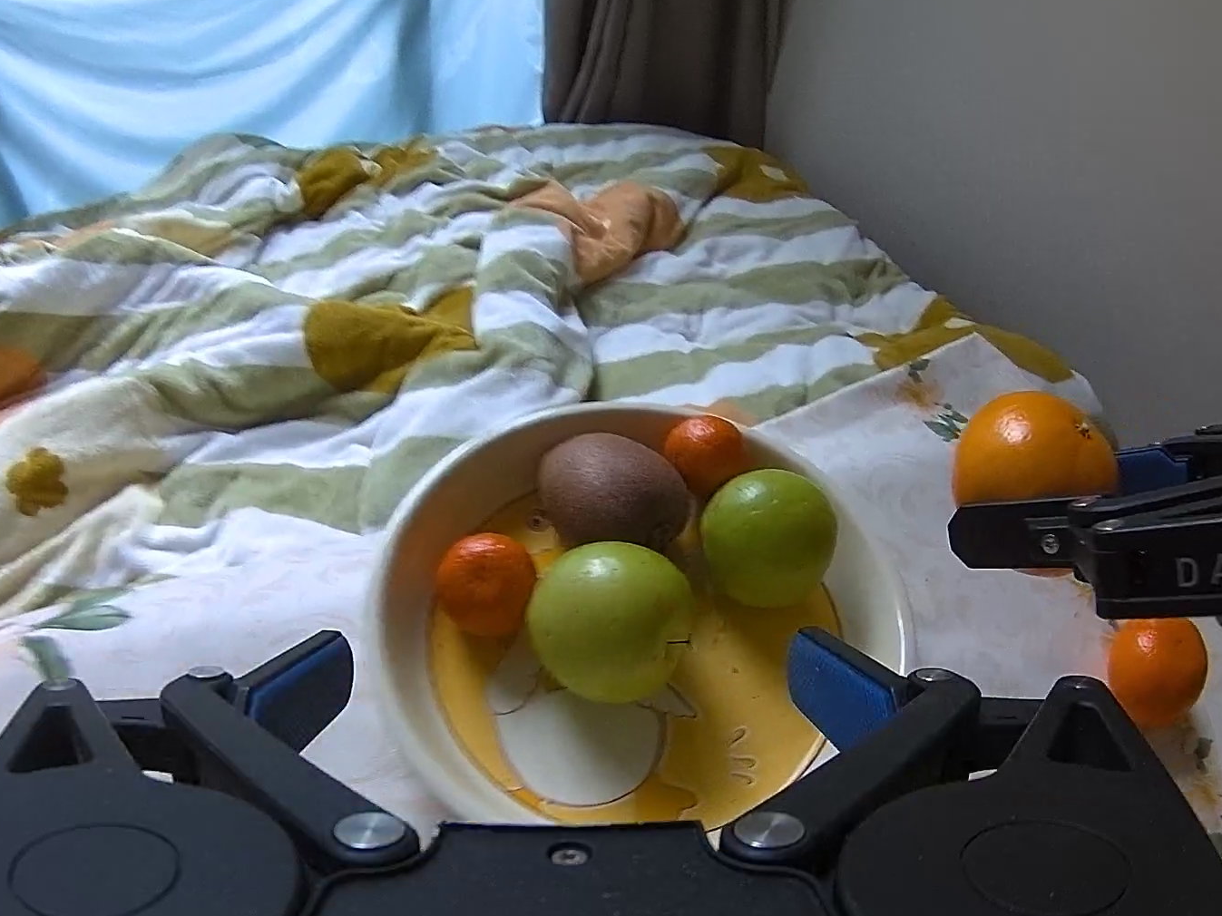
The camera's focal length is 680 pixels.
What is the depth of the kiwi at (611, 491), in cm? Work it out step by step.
True size ≈ 6.0 cm
Opposite edges: (536, 487), (692, 496)
Size in the image = √((692 − 536)² + (496 − 487)²) = 156 px
Depth = focal length × true size ÷ size in the image = 680 × 6.0 ÷ 156 = 26.2 cm
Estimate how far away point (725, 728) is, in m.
0.224
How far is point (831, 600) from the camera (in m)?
0.256
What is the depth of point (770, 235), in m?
0.828
